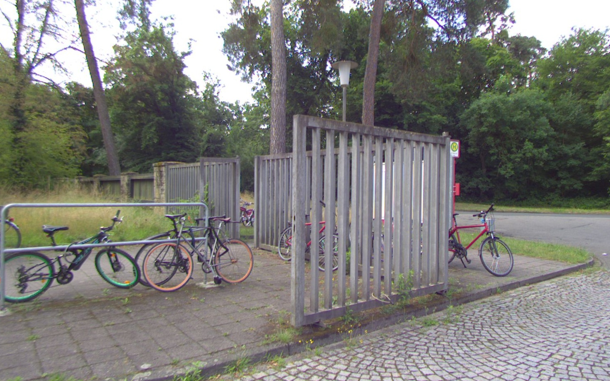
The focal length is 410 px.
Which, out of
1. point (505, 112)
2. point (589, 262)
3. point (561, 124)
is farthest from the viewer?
point (561, 124)

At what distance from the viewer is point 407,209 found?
5376mm

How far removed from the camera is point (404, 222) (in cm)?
521

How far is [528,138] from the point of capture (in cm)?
4292

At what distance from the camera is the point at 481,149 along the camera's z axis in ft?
140

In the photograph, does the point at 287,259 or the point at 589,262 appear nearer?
the point at 287,259

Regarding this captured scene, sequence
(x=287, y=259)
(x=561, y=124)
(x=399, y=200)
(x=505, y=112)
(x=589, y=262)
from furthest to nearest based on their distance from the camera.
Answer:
(x=561, y=124), (x=505, y=112), (x=589, y=262), (x=287, y=259), (x=399, y=200)

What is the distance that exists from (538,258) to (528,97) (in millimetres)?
35210

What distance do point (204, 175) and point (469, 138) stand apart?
39.0 metres

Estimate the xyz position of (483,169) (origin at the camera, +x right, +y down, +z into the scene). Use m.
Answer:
(18.03, -2.04, 41.40)

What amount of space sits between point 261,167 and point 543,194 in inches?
1696

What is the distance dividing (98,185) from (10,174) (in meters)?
4.75

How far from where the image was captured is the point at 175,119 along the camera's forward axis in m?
47.3

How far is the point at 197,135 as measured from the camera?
146ft

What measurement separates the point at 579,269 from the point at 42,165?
24547 millimetres

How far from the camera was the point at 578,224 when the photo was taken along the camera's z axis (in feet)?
65.9

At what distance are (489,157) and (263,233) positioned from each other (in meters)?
37.9

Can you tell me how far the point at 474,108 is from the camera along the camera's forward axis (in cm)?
3764

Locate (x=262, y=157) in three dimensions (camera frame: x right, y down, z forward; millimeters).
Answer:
(-994, -724, 9549)

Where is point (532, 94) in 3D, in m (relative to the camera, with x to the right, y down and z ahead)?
(20.94, -8.49, 37.72)

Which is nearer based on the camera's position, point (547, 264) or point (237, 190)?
point (547, 264)

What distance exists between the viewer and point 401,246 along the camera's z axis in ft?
17.1

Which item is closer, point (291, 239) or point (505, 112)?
point (291, 239)
